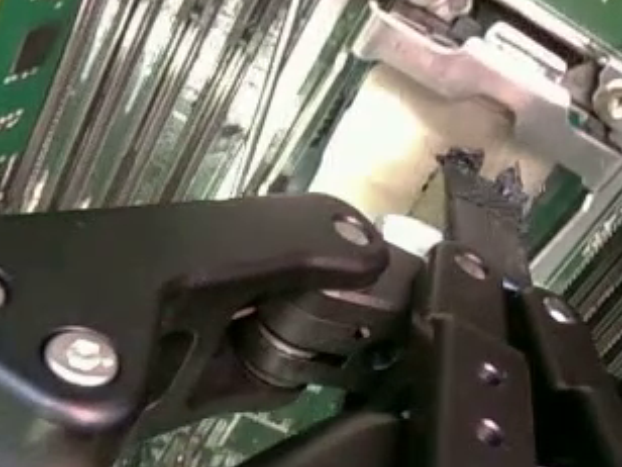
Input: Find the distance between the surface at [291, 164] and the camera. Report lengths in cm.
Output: 17.2
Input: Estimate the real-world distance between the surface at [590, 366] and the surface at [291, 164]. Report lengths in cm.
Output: 8.4
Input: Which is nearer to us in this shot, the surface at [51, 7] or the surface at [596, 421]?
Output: surface at [596, 421]
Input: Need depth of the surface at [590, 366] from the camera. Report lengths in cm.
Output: 10.9
